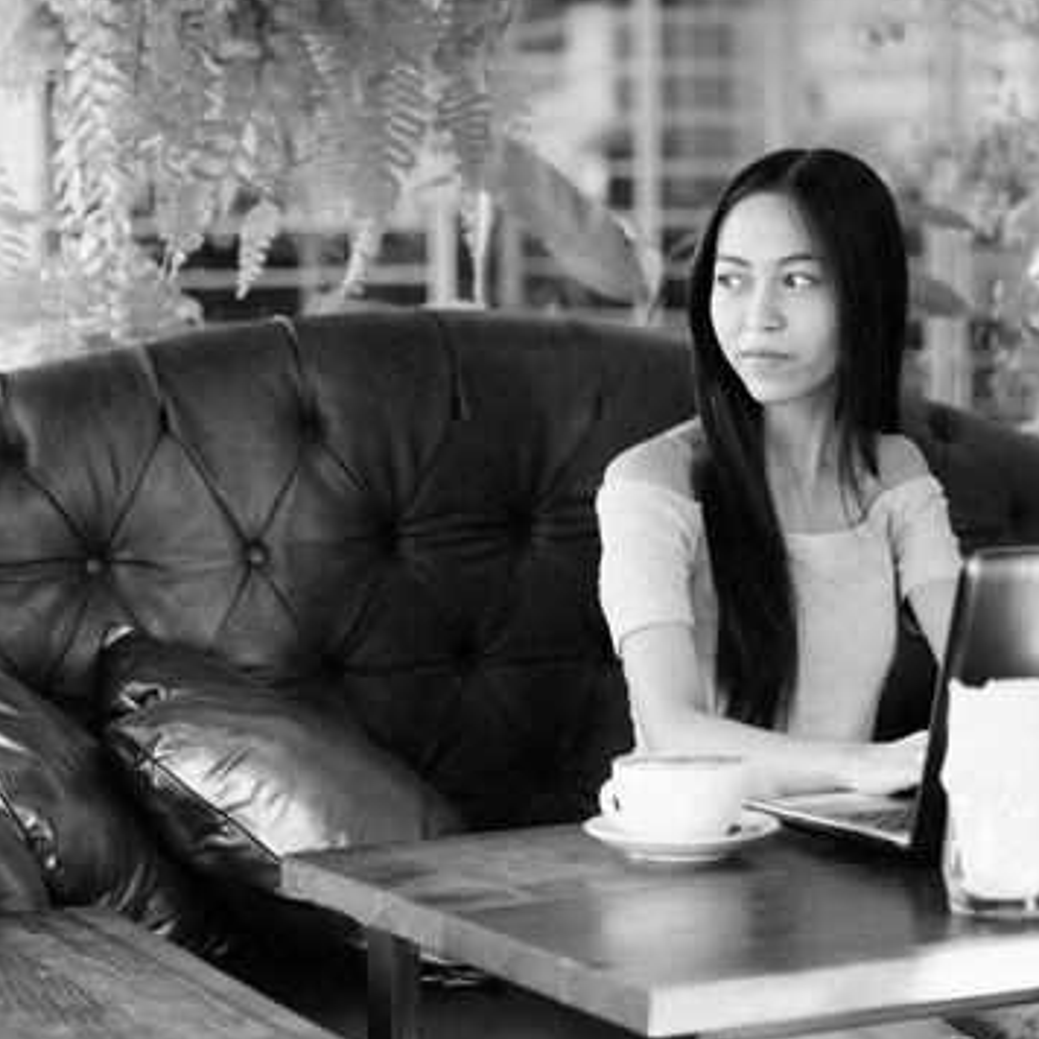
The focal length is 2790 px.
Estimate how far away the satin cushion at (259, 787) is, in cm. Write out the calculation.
Edge pixels: (113, 631), (388, 844)
Physical size ≈ 30.2 cm
Apparent size = √((388 - 113)² + (844 - 631)²) = 348 px
Depth = focal length · physical size / apparent size = 2790 · 30.2 / 348 = 242.1 cm
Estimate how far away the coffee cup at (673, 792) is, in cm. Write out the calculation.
Edge pixels: (599, 796), (747, 800)
Physical size ≈ 9.6 cm
Apparent size = √((747 - 599)² + (800 - 796)²) = 148 px
Depth = focal length · physical size / apparent size = 2790 · 9.6 / 148 = 181.0 cm
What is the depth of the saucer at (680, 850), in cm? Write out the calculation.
Edge pixels: (584, 834), (780, 825)
Physical size ≈ 12.8 cm
Apparent size = √((780 - 584)² + (834 - 825)²) = 196 px
Depth = focal length · physical size / apparent size = 2790 · 12.8 / 196 = 182.2 cm
